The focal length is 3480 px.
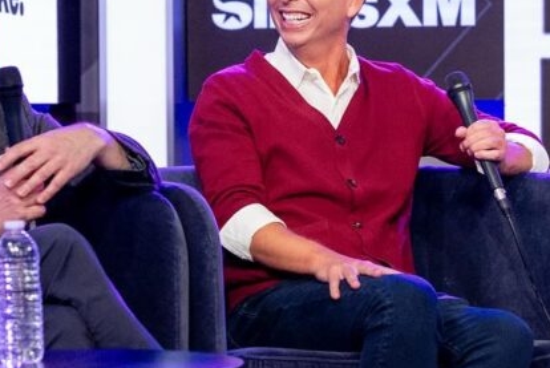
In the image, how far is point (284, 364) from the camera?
6.09 meters

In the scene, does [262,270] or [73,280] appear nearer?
[73,280]

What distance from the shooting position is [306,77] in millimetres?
6817

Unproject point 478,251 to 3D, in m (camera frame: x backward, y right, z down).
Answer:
(-7.00, 0.41, 0.14)

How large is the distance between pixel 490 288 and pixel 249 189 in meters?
0.65

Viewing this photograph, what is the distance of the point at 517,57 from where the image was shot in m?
10.7

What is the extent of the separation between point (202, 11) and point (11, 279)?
612cm

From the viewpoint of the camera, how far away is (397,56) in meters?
10.9

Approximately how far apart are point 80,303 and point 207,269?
868 millimetres

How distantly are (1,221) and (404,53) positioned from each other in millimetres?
5353

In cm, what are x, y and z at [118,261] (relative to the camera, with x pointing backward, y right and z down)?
(-619, -28, 14)

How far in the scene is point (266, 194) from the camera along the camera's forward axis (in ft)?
21.9

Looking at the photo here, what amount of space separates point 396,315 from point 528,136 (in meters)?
1.27

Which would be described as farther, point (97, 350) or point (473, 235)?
point (473, 235)

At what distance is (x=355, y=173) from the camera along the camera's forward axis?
673 centimetres

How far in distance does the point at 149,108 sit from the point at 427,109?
13.1 ft

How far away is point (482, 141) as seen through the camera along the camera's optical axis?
21.8 feet

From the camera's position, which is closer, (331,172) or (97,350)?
(97,350)

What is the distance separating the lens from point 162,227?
19.9 ft

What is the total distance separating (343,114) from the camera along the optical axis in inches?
268

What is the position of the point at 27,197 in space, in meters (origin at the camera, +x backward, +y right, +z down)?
(-5.72, -0.41, 0.02)
